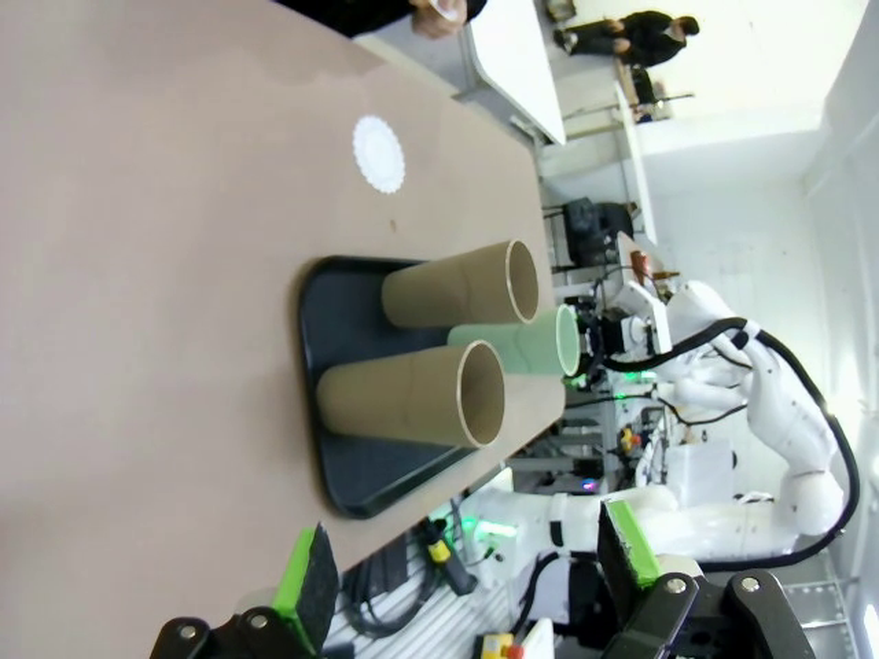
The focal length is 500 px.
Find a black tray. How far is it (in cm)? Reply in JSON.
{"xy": [371, 472], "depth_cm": 50.6}
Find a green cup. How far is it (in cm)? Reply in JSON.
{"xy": [541, 346], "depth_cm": 60.1}
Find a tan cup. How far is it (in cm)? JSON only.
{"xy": [437, 394], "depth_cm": 36.6}
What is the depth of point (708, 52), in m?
3.406
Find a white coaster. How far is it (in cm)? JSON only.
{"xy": [379, 158], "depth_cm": 56.9}
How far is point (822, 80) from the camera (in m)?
2.928
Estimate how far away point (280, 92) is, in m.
0.435
